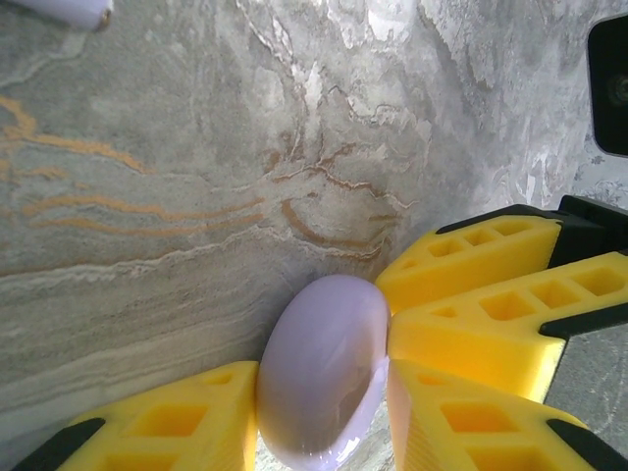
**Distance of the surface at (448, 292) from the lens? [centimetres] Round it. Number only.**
12

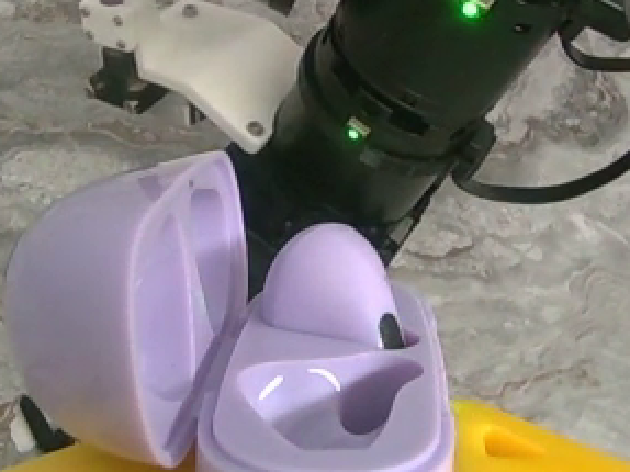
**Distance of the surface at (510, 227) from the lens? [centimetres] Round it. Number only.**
46

